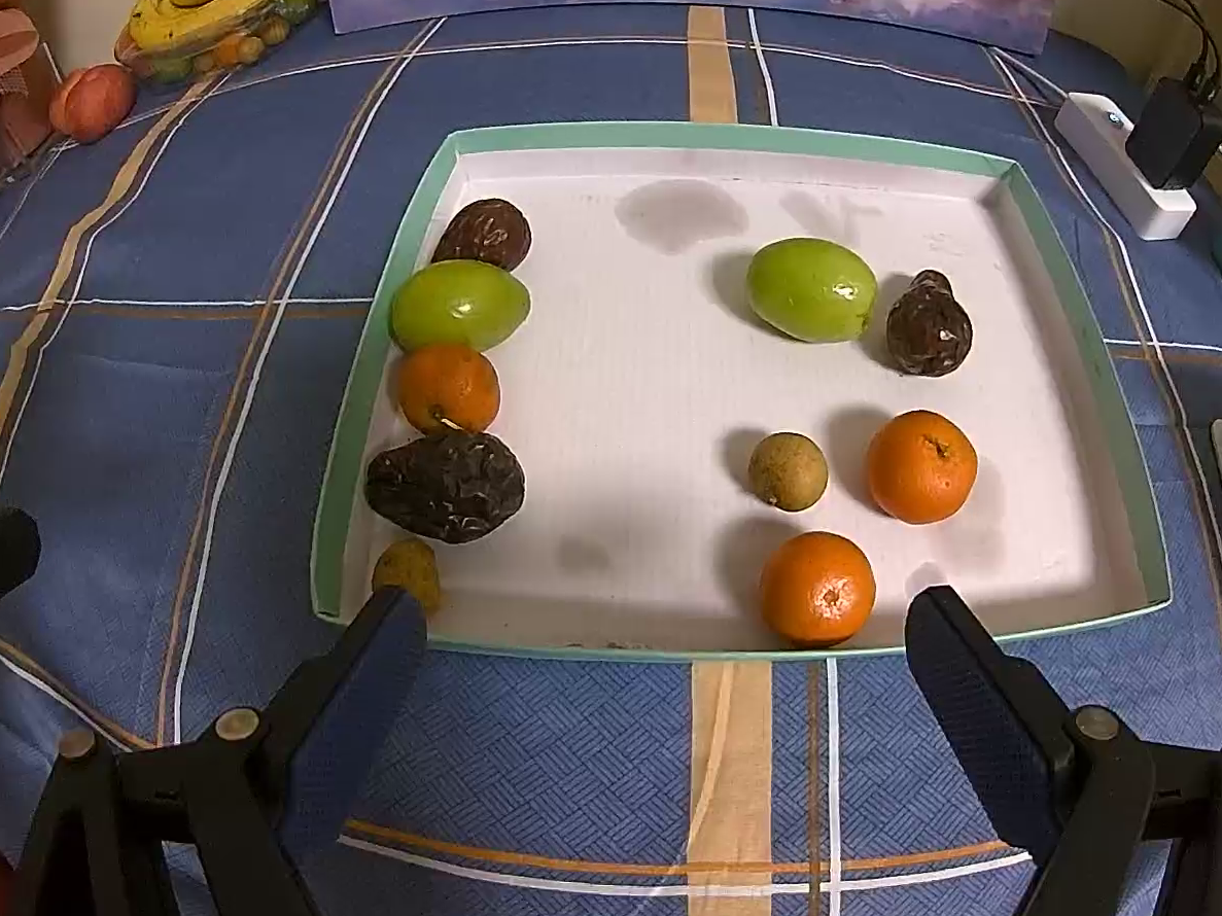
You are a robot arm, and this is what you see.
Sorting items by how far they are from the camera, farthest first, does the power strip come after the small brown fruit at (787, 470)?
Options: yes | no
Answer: no
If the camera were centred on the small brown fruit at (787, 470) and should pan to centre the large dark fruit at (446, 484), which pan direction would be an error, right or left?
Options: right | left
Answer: right
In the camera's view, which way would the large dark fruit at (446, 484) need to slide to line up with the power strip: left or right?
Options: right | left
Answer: right
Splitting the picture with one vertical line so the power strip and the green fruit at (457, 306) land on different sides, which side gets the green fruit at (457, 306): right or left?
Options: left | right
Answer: left
